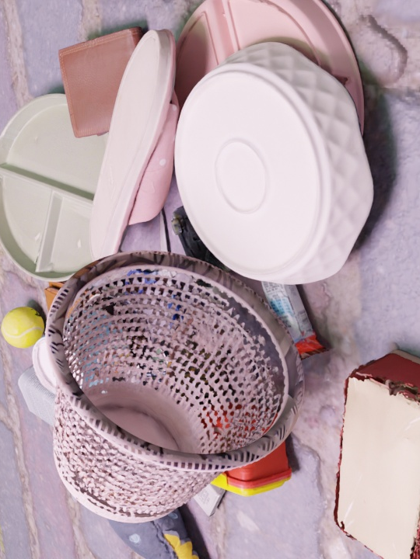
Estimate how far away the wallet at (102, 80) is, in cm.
77.7
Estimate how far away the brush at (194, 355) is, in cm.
79.3
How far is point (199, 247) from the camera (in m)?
0.719
